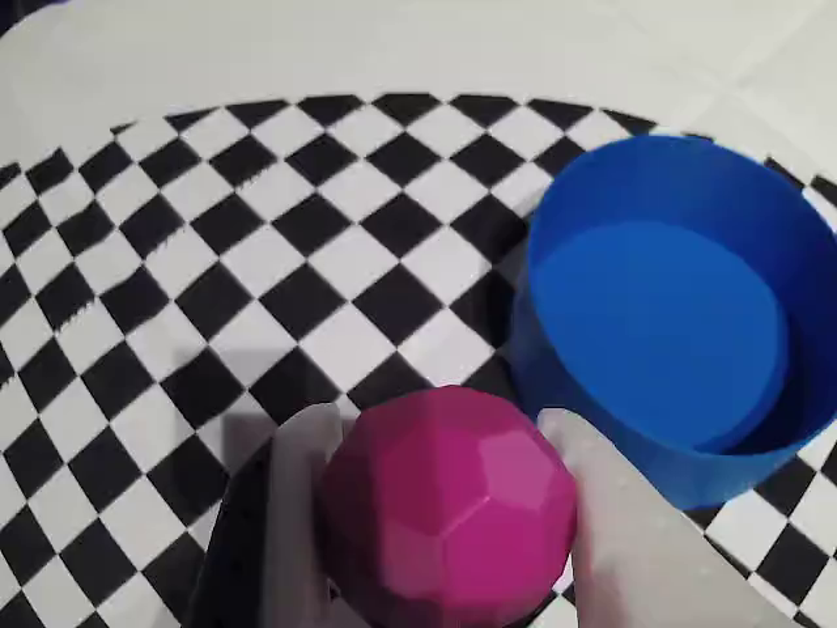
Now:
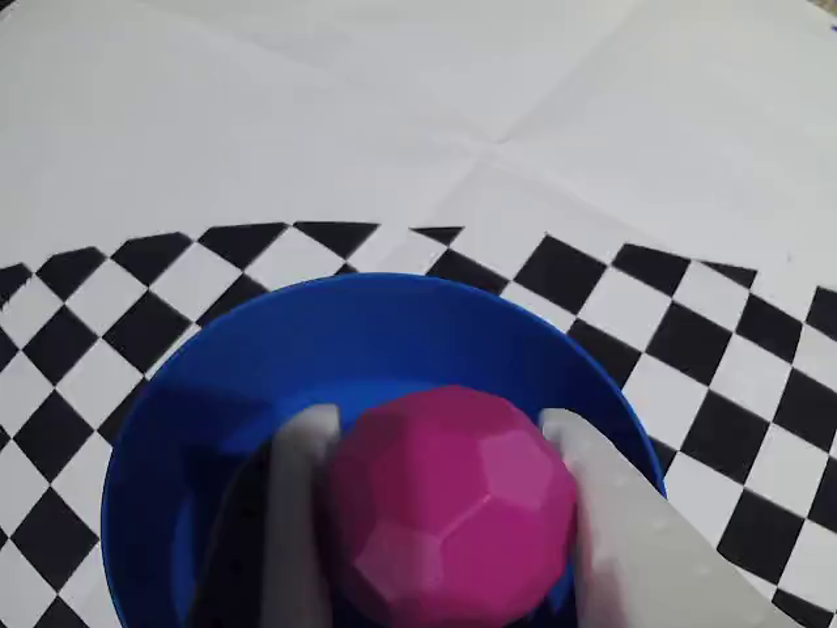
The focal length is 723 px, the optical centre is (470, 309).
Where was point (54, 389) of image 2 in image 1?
[401, 192]
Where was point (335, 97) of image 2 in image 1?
[615, 32]
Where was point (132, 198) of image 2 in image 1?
[460, 68]
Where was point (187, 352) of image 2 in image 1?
[583, 164]
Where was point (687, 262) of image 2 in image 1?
out of view
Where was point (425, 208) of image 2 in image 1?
[690, 123]
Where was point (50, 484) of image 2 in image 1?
[397, 262]
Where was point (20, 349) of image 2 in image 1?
[360, 160]
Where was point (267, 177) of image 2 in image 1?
[573, 77]
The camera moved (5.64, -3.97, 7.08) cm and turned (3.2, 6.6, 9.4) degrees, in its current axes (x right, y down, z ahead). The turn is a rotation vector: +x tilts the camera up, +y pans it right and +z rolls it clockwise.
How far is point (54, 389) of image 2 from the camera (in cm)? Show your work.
Same point in image 1: (401, 192)
Lens distortion: too large to triangulate
Depth ≈ 15.8 cm
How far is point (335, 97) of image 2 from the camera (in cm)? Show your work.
Same point in image 1: (615, 32)
Lens distortion: too large to triangulate
Depth ≈ 23.0 cm
